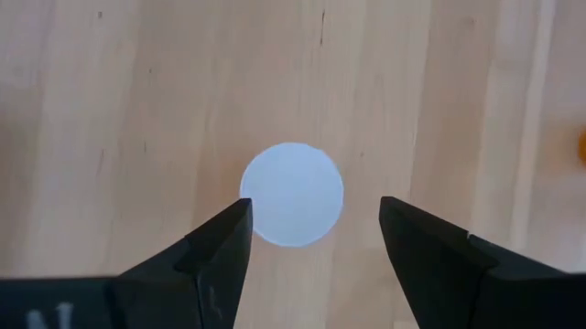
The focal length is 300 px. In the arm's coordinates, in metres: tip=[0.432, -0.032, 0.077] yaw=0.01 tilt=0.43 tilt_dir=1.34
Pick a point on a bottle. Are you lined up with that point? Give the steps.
Bottle: at (292, 194)
Where the gripper would land: (314, 210)
Offset right in the picture ≈ -0.009 m
Offset up in the picture ≈ 0.007 m
Picture right, in the arm's axes = (cos(yaw), sin(yaw)) = (cos(0.01), sin(0.01)) = (1.000, 0.010)
Picture up, in the arm's axes = (-sin(yaw), cos(yaw)) = (-0.010, 1.000)
Move = offset right × picture right + offset up × picture up = -0.009 × (1.000, 0.010) + 0.007 × (-0.010, 1.000) = (-0.009, 0.007) m
Target = tip + move = (0.432, -0.032) + (-0.009, 0.007) = (0.423, -0.025) m
Distance to move = √((-0.009)² + 0.007²) = 0.011 m
Lined up (within 0.02 m)? 0.011 < 0.02, so yes
